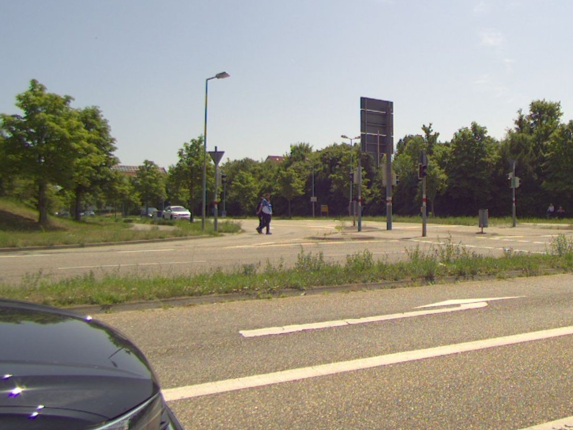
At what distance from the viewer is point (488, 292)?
28.4 ft

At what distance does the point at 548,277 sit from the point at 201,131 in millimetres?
36236

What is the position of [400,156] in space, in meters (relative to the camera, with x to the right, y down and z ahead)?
(14.92, -7.30, 72.09)

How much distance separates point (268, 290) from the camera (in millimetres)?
8621

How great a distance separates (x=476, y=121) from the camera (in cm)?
6080

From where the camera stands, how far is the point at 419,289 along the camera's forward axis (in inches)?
351

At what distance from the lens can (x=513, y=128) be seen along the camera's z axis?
62638 mm

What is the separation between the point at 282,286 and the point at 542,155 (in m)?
56.5

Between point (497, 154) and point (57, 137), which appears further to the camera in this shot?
point (497, 154)

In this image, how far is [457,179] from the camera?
2306 inches

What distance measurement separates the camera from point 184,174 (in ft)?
146

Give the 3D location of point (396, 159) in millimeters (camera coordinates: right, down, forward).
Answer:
(14200, -6770, 71277)

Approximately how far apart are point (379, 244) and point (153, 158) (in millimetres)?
40778

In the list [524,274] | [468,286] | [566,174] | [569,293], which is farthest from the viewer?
[566,174]

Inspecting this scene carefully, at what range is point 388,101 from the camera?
30016 millimetres

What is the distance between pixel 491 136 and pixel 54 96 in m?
49.8

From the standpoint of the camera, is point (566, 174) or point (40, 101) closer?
point (40, 101)

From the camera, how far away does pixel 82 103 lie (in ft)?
133

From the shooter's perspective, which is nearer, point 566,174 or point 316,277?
point 316,277

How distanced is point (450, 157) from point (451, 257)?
5369 cm

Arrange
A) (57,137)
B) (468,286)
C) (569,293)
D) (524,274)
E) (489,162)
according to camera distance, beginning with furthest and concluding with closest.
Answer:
(489,162) → (57,137) → (524,274) → (468,286) → (569,293)

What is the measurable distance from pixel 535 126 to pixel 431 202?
14351 millimetres

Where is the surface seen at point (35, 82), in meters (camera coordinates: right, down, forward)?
(-12.73, -6.56, 30.65)
